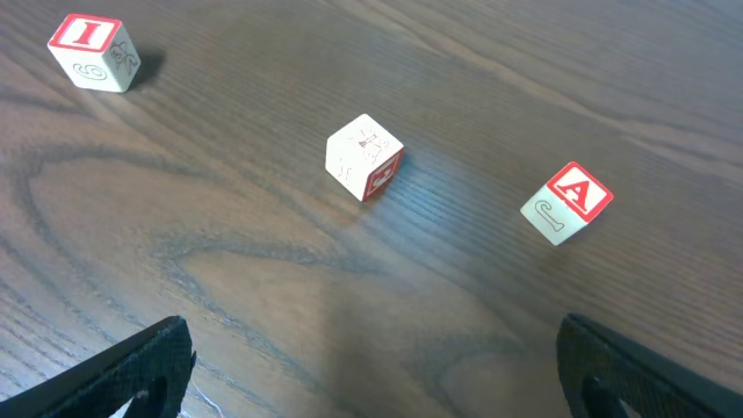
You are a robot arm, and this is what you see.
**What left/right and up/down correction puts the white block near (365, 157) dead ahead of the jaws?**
0.2 cm left, 1.3 cm up

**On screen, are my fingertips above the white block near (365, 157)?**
no

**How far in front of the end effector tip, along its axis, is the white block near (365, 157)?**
11.8 cm

